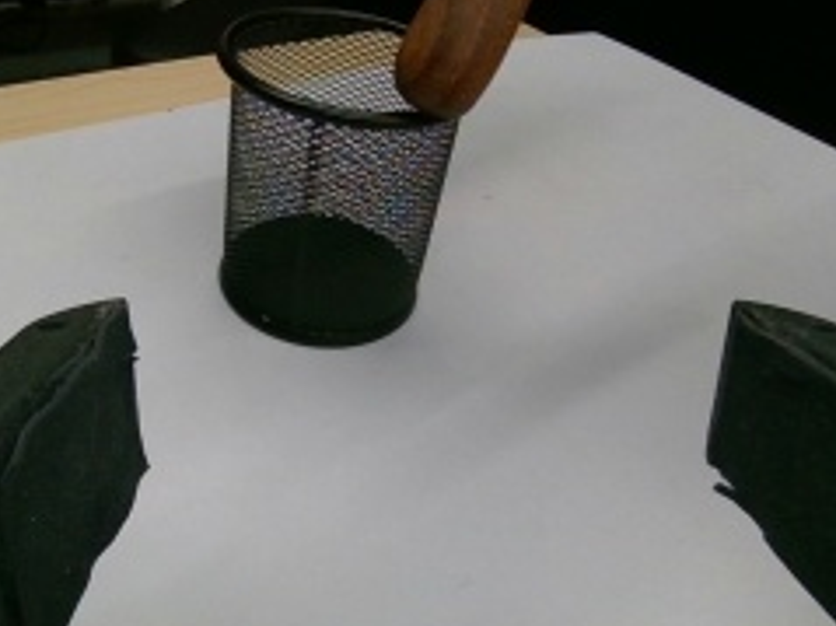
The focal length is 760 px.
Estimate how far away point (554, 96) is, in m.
0.51
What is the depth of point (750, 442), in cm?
9.3
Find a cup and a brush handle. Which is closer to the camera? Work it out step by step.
Cup: at (337, 155), depth ~ 24.1 cm
Brush handle: at (463, 29), depth ~ 21.8 cm
Compare the depths: 21.8 < 24.1
Closer: brush handle
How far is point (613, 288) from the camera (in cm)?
35.7
